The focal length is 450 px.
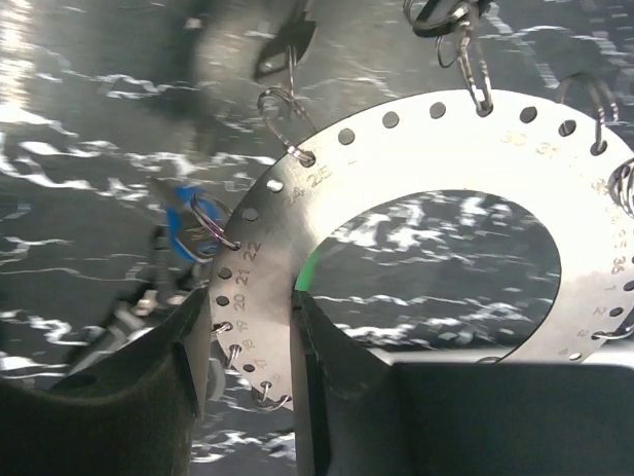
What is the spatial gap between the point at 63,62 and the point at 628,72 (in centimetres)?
33.8

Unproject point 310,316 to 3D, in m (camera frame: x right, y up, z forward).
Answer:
(-0.002, -0.020, 0.115)

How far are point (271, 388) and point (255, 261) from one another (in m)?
0.056

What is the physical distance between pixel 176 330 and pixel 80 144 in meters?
0.164

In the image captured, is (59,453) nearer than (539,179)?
Yes

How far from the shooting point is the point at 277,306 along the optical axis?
14.1 cm

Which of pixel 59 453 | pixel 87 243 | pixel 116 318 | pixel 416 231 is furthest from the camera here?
pixel 416 231

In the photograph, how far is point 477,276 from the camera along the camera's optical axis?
38.4 cm

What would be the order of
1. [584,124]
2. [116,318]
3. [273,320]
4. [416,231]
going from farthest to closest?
1. [416,231]
2. [116,318]
3. [273,320]
4. [584,124]

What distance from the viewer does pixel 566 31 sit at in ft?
0.903

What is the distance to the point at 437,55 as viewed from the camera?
0.845ft

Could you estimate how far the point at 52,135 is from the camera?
21.4 centimetres

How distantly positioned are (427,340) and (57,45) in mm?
362

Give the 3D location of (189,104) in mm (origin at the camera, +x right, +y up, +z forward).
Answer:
(-67, 70, 228)

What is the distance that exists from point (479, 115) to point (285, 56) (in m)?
0.143

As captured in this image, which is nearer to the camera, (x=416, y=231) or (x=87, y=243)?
(x=87, y=243)

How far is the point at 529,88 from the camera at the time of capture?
0.955 feet

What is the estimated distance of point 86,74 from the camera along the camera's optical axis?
0.669 ft

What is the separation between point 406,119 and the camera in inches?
4.50

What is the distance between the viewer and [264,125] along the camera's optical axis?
0.248 meters

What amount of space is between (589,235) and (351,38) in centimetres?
15.6

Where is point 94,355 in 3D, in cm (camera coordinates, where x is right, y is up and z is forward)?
(-15.6, -8.2, 29.5)

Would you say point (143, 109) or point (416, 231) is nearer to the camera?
point (143, 109)
